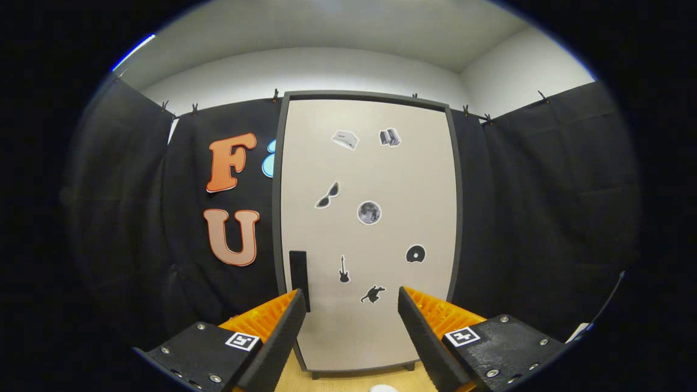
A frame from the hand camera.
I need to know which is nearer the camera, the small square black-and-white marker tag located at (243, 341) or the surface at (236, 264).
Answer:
the small square black-and-white marker tag located at (243, 341)
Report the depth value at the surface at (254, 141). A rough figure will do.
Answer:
36 inches
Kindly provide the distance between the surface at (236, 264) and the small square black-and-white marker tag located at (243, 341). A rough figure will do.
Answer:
38 inches
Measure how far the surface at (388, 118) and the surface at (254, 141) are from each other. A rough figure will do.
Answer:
31 inches
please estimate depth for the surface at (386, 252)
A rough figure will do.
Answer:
13 inches
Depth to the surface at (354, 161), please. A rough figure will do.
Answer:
14 inches
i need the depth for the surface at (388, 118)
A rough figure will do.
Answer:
15 inches
